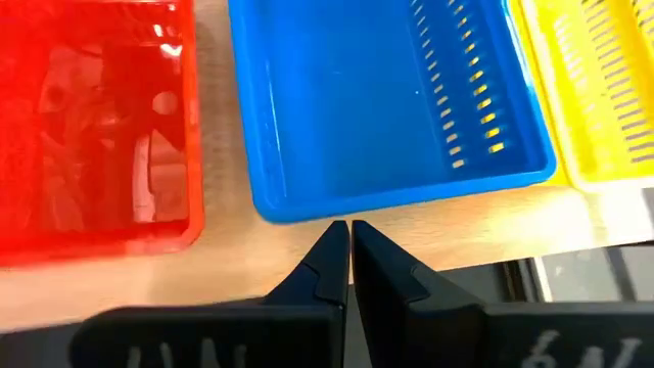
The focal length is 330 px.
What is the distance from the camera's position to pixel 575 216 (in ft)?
0.651

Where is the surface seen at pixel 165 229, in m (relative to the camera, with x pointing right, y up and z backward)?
(-0.075, -0.021, -0.156)

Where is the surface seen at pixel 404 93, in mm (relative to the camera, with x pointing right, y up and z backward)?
(45, 51, -190)

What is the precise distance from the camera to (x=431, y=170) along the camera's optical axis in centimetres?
18.0

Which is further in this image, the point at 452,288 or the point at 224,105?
the point at 224,105

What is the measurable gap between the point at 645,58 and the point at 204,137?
0.839 ft

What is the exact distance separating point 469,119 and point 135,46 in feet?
0.581

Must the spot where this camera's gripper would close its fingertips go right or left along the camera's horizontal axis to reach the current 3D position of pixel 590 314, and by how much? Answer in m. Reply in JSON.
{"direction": "right", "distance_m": 0.018}

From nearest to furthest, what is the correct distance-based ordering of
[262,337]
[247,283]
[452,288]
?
1. [262,337]
2. [452,288]
3. [247,283]

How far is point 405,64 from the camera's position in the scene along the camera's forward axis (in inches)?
7.62

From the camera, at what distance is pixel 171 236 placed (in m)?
0.107

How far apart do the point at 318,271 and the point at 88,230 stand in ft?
0.439

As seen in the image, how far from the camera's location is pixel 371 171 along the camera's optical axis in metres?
0.176

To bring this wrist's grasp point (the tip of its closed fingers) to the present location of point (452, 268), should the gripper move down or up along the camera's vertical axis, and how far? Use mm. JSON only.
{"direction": "down", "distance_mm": 27}

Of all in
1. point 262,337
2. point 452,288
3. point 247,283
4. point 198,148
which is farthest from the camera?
point 247,283

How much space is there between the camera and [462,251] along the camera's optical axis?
0.182 m

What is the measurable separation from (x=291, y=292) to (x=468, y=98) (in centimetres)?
14.1

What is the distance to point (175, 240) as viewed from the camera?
0.348 feet

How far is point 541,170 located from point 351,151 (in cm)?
8.6

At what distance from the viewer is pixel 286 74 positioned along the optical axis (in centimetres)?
18.1

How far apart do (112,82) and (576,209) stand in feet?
0.890

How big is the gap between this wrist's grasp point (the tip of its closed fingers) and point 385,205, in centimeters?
1.7

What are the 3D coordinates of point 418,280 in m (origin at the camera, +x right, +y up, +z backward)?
(0.019, -0.020, -0.067)

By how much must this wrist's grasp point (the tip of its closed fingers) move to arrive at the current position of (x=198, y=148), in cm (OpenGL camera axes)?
(-5.4, 3.1, -0.6)

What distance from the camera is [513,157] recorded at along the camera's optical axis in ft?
0.465

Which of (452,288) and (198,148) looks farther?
(198,148)
